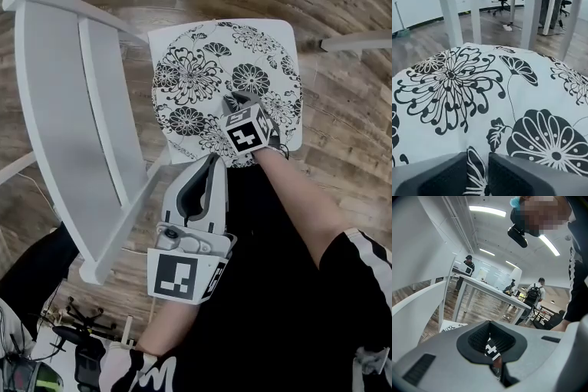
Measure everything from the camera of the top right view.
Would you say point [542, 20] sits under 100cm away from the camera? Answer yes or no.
no
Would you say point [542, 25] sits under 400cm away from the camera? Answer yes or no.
yes
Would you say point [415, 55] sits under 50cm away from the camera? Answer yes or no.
no
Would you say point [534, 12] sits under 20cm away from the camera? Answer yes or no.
no
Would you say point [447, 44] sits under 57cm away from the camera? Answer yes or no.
no
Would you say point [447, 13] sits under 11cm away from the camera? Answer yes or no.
no
